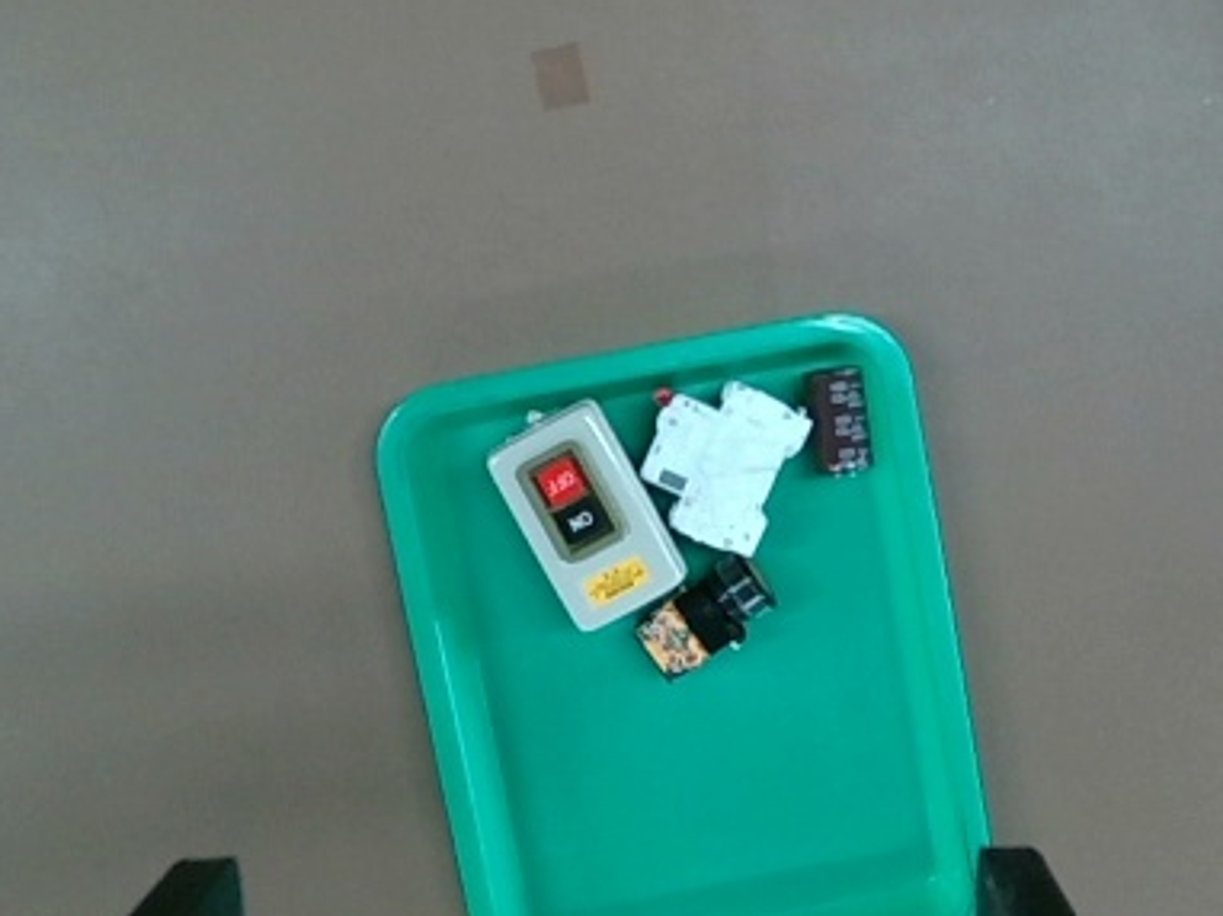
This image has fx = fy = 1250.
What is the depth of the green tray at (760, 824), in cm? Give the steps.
True size ≈ 26.4 cm
Opposite edges: (430, 719), (953, 622)
Size in the image = √((953 − 430)² + (719 − 622)²) = 532 px
Depth = focal length × true size ÷ size in the image = 1250 × 26.4 ÷ 532 = 62.0 cm
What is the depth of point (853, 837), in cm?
64.9
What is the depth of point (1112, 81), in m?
0.624
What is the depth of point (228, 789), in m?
0.641
